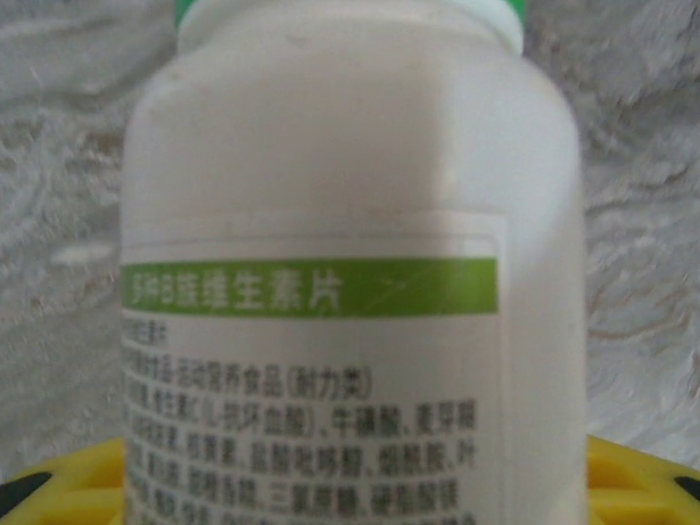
**Question:** What's the distance between the bottle located at 348,195 and pixel 449,343?
**Answer:** About 2 centimeters, straight-line.

**Question:** Farther one, pixel 89,313 or pixel 268,82?
**Answer:** Pixel 89,313 is deeper.

**Question:** distance from camera to pixel 449,343?
**Answer:** The depth is 4 centimeters.

**Question:** Depth estimate for the bottle located at 348,195, please.
**Answer:** 4 centimeters.

